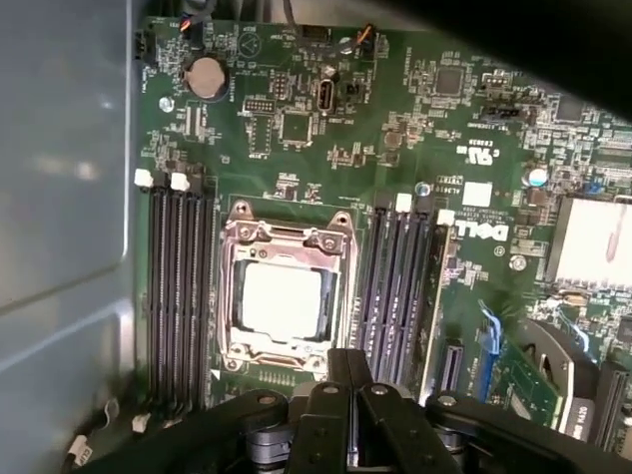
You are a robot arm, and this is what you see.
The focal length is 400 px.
The range from the camera to the green motherboard at <325, 146> is 21 centimeters.
The camera sees the spot at pixel <217, 252> at a depth of 22 centimeters.
The depth of the spot at pixel <15, 343> is 16 centimeters.
